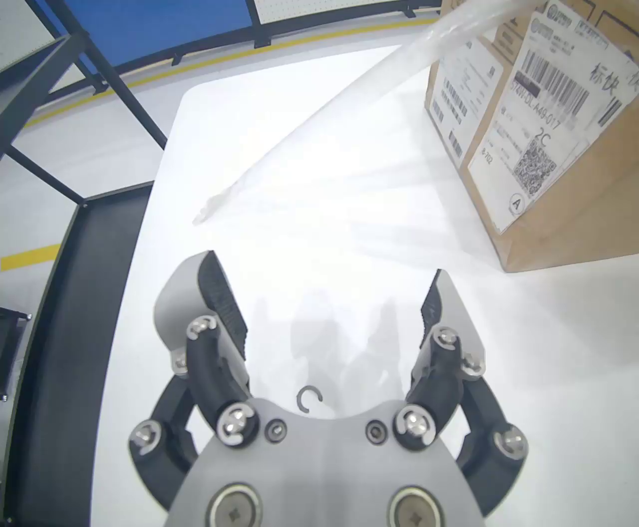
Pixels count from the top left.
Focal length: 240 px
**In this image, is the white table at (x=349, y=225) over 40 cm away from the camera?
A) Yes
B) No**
B

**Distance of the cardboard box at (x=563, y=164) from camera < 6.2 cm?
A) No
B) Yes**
A

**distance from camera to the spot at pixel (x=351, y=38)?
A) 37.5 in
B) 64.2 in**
B

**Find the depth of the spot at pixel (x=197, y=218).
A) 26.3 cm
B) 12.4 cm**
A

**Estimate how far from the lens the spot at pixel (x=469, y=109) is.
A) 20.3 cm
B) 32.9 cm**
A

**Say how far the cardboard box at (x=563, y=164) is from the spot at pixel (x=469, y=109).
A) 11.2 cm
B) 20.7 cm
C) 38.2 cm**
A

